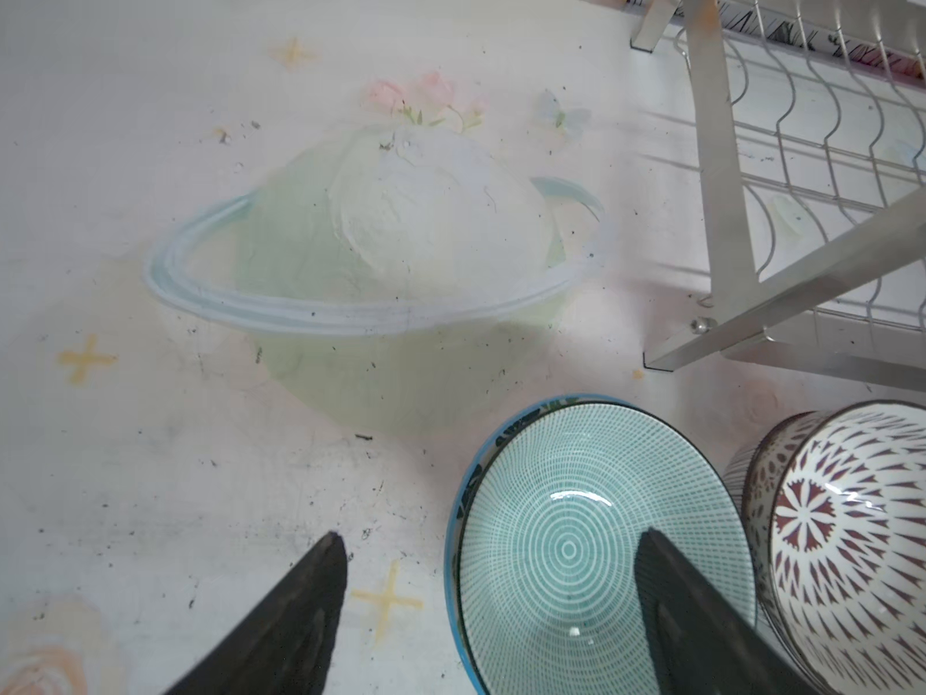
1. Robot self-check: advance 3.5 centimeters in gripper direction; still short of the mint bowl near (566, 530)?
yes
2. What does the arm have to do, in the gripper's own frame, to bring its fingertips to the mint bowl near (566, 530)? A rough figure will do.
The gripper should go 4 centimeters right, 8 centimeters down and 7 centimeters forward.
